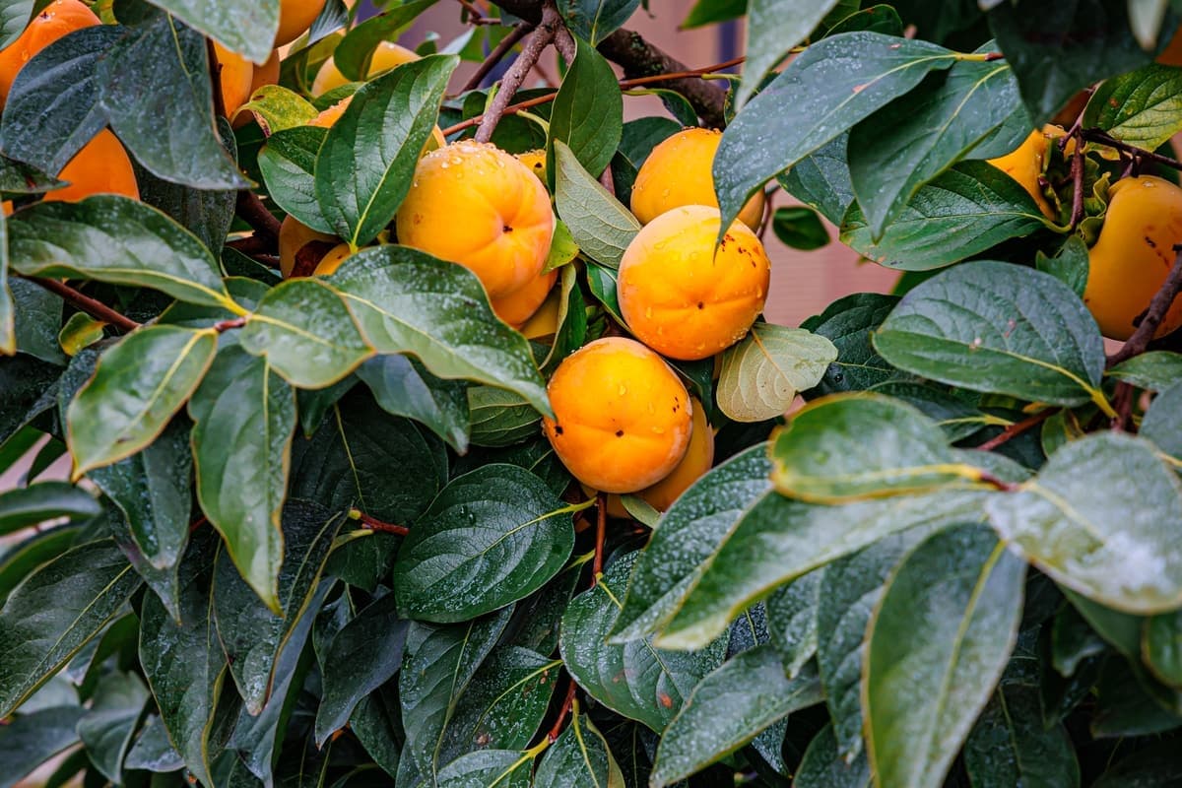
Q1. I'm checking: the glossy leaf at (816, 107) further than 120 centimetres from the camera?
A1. Nope.

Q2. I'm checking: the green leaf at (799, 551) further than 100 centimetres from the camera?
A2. Nope.

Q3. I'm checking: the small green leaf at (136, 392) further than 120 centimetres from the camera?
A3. Nope.

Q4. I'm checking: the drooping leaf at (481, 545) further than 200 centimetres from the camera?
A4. Nope.

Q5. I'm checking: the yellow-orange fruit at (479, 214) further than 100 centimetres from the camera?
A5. Nope.

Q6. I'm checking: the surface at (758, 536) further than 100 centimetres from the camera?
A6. Nope.

